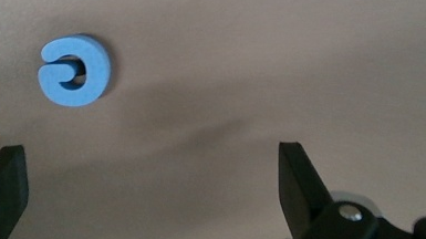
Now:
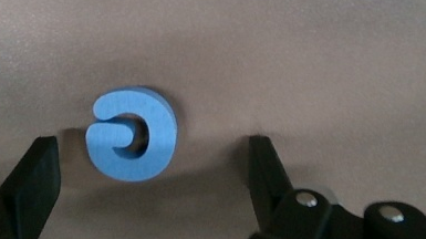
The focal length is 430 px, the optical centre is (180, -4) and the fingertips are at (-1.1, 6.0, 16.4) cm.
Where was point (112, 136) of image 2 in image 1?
[58, 74]
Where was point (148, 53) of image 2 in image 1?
[82, 8]
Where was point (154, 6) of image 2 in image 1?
out of view
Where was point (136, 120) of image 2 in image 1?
[75, 60]
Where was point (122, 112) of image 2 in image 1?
[63, 54]
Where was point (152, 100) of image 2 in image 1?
[85, 43]
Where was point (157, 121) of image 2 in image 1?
[91, 59]
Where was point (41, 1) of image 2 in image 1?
out of view
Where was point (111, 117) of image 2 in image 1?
[55, 59]
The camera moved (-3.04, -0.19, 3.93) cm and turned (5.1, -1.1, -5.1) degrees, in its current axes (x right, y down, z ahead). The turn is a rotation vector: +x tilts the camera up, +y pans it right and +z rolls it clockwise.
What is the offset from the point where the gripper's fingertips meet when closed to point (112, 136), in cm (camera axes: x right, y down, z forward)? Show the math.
In image 1: (58, 74)
Lens distortion: small
With the camera's turn undone = (58, 74) rotated by (-5.1, 1.1, 5.1) degrees = (56, 103)
Shift in x = 56 − 112 = -56 px
Pixels from centre = 56 − 180 = -124 px
Depth = (focal length × move right − pixels from centre × move ahead) / shift = (430 × (-3.04) − (-124) × 3.93) / (-56) = (-1307.2 − (-487.32)) / (-56) = -819.88 / (-56) = 14.6 cm
Right of the camera = (x − centre x) × depth / focal length = (112 − 180) × 14.6 / 430 = -2.3 cm
Down from the camera = (y − centre y) × depth / focal length = (136 − (-4)) × 14.6 / 430 = 4.8 cm
Offset = (right, down, depth) − fingertips = (-2.3, 4.8, 14.6) − (-1.1, 6.0, 16.4) = (-1.2, -1.2, -1.8) cm
Is that point where the fingertips would close? maybe
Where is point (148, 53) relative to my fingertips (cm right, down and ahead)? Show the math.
In image 1: (82, 8)
Lens distortion: small
With the camera's turn undone = (82, 8) rotated by (-5.1, 1.1, 5.1) degrees = (88, 38)
Shift in x = 88 − 148 = -60 px
Pixels from centre = 88 − 180 = -92 px
Depth = (focal length × move right − pixels from centre × move ahead) / shift = (430 × (-3.04) − (-92) × 3.93) / (-60) = (-1307.2 − (-361.56)) / (-60) = -945.64 / (-60) = 15.8 cm
Right of the camera = (x − centre x) × depth / focal length = (148 − 180) × 15.8 / 430 = -1.2 cm
Down from the camera = (y − centre y) × depth / focal length = (53 − (-4)) × 15.8 / 430 = 2.1 cm
Offset = (right, down, depth) − fingertips = (-1.2, 2.1, 15.8) − (-1.1, 6.0, 16.4) = (-0.1, -3.9, -0.6) cm
Is that point where the fingertips would close? no
